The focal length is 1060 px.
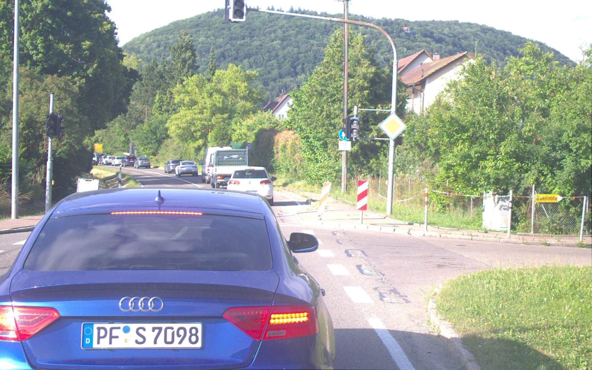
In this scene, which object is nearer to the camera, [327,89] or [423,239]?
[423,239]

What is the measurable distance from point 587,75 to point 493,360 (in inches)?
869

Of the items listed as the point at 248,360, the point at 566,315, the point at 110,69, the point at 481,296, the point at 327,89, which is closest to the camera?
the point at 248,360

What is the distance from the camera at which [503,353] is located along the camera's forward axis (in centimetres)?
835

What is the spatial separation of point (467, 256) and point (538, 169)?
869cm

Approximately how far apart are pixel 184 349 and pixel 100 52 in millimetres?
67669

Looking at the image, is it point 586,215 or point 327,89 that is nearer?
point 586,215

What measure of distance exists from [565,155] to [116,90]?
159 feet

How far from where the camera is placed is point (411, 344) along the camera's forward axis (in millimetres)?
9215

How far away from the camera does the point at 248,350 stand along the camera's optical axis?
4.60 m

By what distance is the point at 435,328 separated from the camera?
1024cm

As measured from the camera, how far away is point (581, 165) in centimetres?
2663

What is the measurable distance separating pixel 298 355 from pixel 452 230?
22434 millimetres

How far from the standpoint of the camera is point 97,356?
4.64 meters

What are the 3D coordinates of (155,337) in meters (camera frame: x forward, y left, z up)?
(4.65, 0.61, -0.68)

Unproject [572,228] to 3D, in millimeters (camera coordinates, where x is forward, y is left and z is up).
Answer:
(27379, -7209, -1220)

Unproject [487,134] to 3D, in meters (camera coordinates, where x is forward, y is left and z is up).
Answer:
(27.71, -5.09, 1.21)

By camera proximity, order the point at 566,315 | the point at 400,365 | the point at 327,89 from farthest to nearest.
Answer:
the point at 327,89 > the point at 566,315 > the point at 400,365

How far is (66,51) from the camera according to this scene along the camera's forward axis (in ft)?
225

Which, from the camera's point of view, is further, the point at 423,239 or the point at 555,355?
the point at 423,239

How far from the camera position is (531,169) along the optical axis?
27.8 metres

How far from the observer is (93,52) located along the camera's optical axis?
69.9 m

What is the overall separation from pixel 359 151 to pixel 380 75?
404cm
